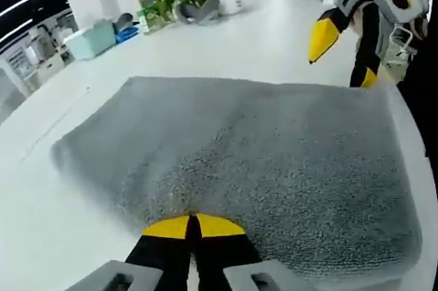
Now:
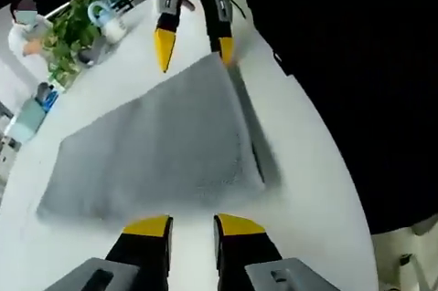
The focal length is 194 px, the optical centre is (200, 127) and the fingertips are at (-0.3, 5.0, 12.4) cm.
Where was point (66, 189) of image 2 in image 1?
[110, 136]
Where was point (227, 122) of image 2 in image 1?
[379, 173]
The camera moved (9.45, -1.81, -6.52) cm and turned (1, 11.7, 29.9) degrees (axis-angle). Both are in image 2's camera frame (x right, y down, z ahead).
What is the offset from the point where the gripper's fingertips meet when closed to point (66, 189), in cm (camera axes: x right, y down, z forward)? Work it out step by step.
In image 1: (110, 136)
Lens distortion: too large to triangulate
Depth ≈ 24.5 cm
Right of the camera ≈ -21.4 cm
Down from the camera ≈ 9.8 cm
From the fingertips = (right, down, depth) - fingertips = (-21.4, 9.8, 24.5) - (-0.3, 5.0, 12.4) = (-21.1, 4.8, 12.1) cm
Between the fingers? no
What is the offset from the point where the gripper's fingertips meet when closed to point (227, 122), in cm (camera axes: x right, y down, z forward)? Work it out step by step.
In image 1: (379, 173)
Lens distortion: too large to triangulate
Depth ≈ 18.1 cm
Right of the camera = (x - centre x) · depth / focal length = (227 - 200) · 18.1 / 194 = 2.5 cm
Down from the camera = (y - centre y) · depth / focal length = (122 - 127) · 18.1 / 194 = -0.5 cm
From the fingertips = (right, down, depth) - fingertips = (2.5, -0.5, 18.1) - (-0.3, 5.0, 12.4) = (2.8, -5.5, 5.7) cm
Between the fingers? no
